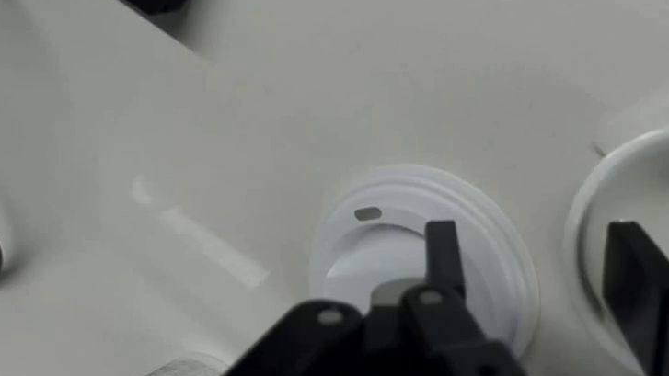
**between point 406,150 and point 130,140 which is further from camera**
point 130,140

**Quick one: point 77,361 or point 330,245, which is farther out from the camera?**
point 77,361

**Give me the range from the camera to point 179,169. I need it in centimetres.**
31.2

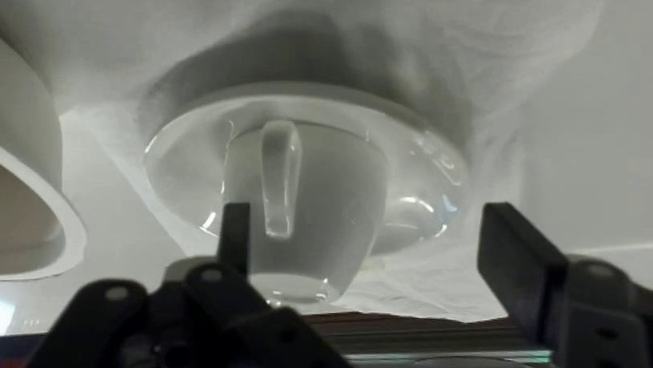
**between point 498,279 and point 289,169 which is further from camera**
point 289,169

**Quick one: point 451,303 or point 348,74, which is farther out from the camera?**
point 451,303

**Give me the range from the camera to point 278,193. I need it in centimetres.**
18.8

